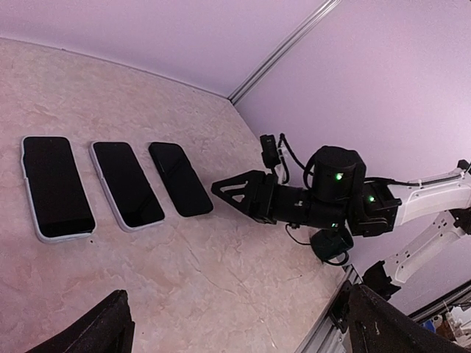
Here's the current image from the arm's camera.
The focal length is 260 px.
Input: Along the gripper's pointing direction, would the phone case at pixel (49, 240) lie beyond a 0.3 meters advance?
Output: nope
Input: Is the phone case at pixel (49, 240) on the left or right of the gripper as seen in the photo?
Output: The phone case at pixel (49, 240) lies to the gripper's left.
